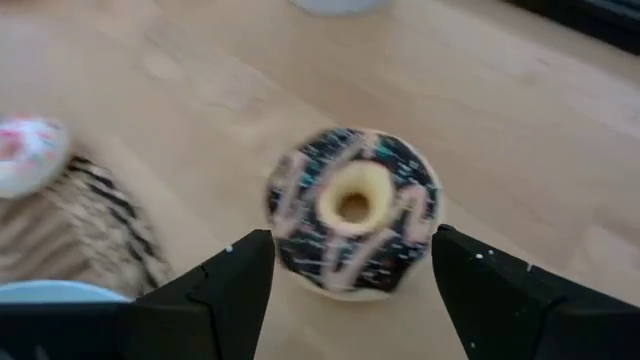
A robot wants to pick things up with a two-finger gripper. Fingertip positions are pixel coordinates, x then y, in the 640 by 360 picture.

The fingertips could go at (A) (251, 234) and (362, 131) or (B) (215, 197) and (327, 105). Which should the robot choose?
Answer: A

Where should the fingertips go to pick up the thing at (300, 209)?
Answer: [[262, 217], [446, 216]]

